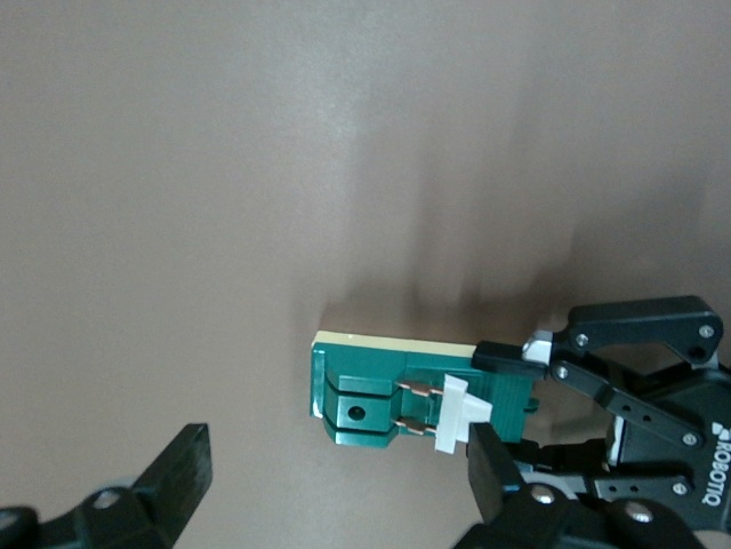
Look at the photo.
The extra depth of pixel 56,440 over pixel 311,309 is 1.8 inches.
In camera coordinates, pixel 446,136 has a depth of 8.8 inches.
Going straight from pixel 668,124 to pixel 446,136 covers 4.2 inches.
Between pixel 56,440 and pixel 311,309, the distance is 8.3 inches.
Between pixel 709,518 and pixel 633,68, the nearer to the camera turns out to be pixel 709,518.
